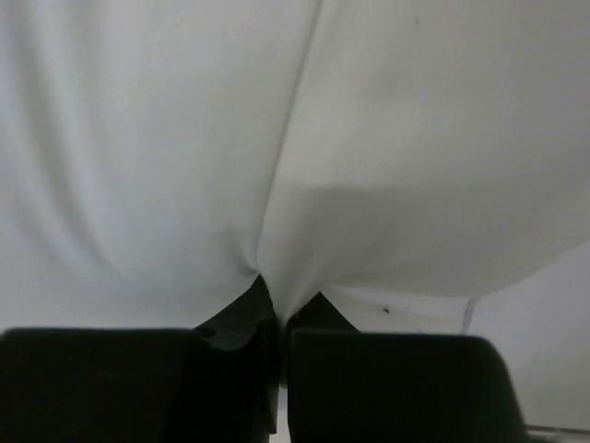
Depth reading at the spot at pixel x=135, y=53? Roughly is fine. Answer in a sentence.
The depth of the spot at pixel x=135, y=53 is 5 in.
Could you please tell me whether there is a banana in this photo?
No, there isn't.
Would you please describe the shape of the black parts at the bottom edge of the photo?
They are blocky and roughly rectangular, with rounded outer corners.
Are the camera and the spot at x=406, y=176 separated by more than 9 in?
no
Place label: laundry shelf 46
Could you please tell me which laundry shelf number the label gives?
Shelf 46
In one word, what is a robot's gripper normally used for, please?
Grasping
